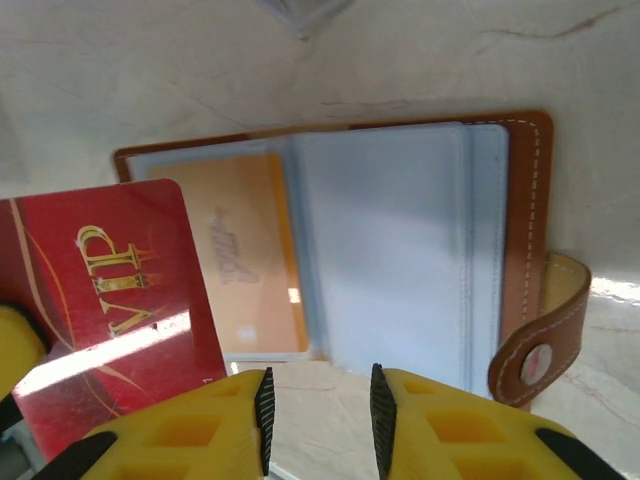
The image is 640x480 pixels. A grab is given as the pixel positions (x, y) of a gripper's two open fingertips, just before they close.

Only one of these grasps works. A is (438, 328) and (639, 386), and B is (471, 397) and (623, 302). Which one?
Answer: A

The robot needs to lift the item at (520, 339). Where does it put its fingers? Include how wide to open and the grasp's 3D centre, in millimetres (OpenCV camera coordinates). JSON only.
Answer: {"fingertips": [[458, 311], [632, 338]], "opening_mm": 44, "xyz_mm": [64, 24, 112]}

